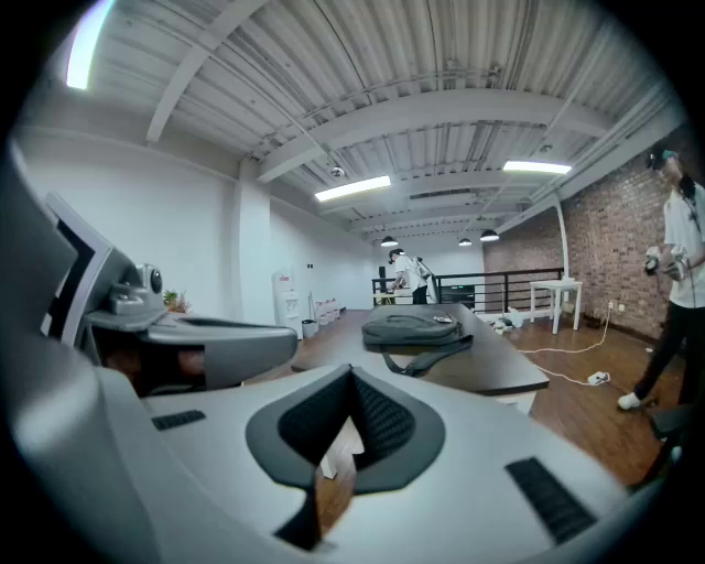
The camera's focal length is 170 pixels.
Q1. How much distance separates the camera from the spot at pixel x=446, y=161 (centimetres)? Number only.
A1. 247.2

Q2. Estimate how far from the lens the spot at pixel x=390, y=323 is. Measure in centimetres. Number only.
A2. 72.0

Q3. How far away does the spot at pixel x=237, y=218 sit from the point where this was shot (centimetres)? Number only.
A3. 202.0

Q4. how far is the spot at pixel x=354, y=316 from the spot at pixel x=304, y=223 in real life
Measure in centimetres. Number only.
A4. 285.1

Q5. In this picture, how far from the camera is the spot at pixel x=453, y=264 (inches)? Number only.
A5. 217.7

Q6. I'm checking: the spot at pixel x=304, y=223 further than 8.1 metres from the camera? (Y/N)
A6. N

